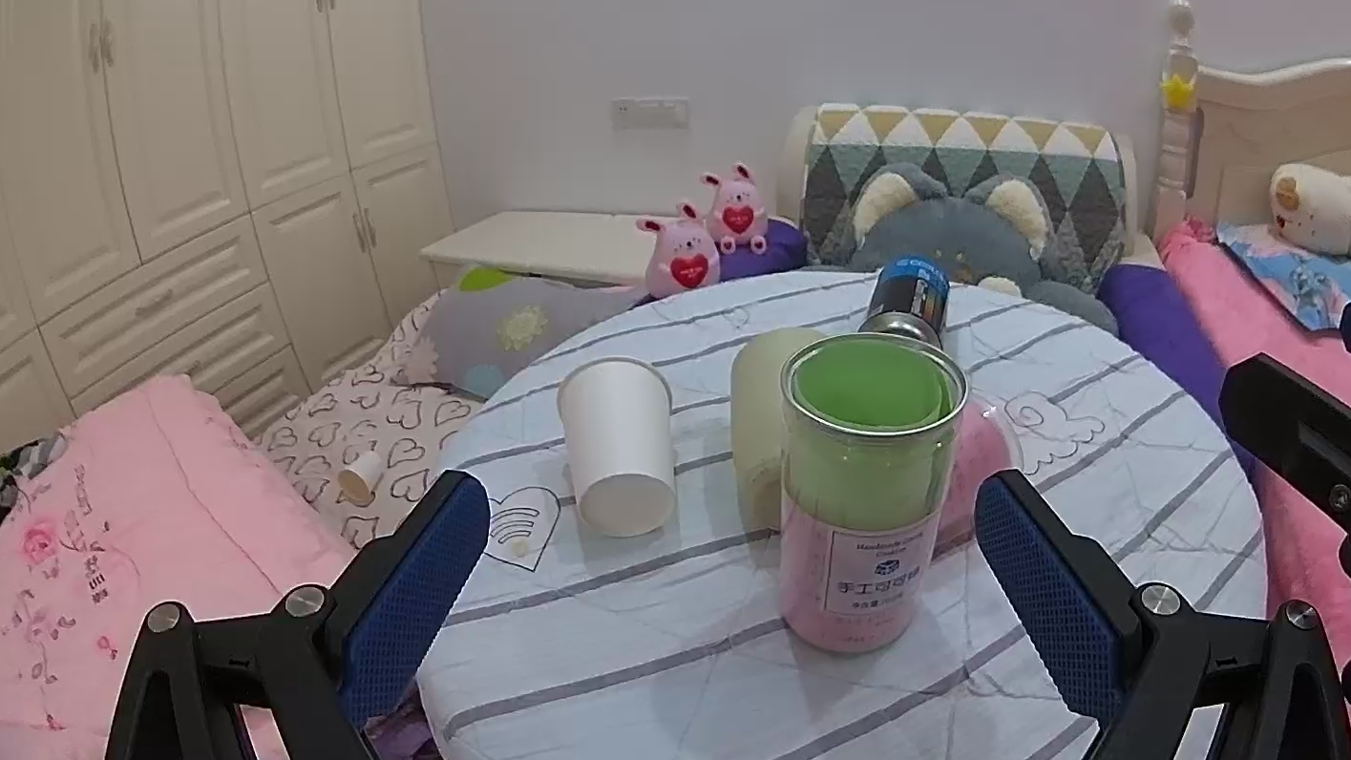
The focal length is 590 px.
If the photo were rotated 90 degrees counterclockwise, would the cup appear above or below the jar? Below
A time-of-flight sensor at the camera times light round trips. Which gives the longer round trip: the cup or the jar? The cup
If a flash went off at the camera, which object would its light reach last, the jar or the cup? The cup
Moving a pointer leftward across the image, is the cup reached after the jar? Yes
